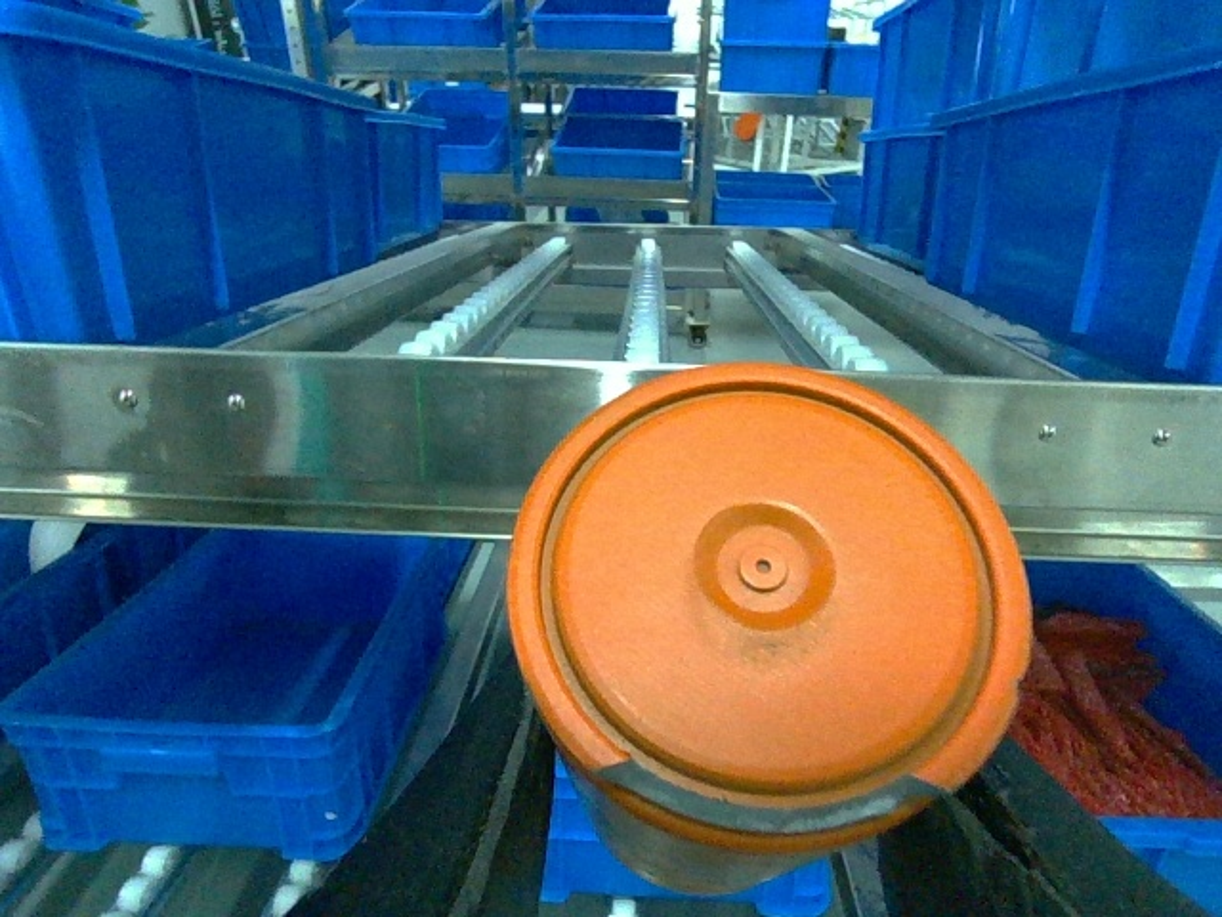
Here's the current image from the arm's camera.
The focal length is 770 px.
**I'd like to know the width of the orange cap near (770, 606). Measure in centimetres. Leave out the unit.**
4.4

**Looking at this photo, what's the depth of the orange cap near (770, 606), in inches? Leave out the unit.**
2.6

